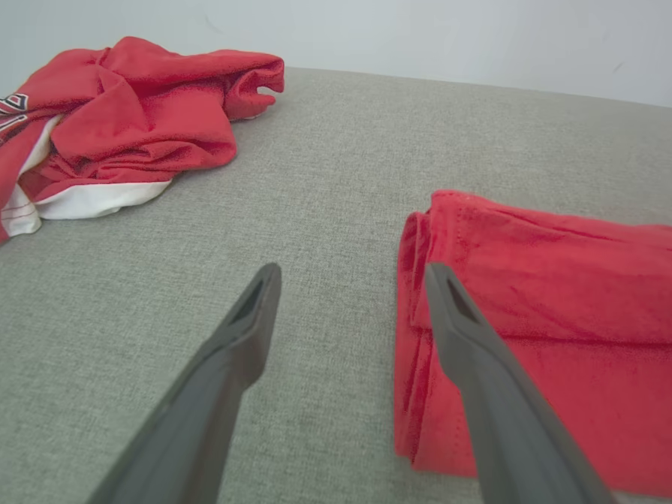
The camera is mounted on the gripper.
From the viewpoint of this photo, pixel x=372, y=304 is 6.5 inches away.
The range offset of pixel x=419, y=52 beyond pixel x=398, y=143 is 9.8 inches.
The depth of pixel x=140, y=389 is 5.7 inches.
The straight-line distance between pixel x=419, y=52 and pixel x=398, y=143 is 12.9 inches.
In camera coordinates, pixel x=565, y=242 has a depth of 5.8 inches.
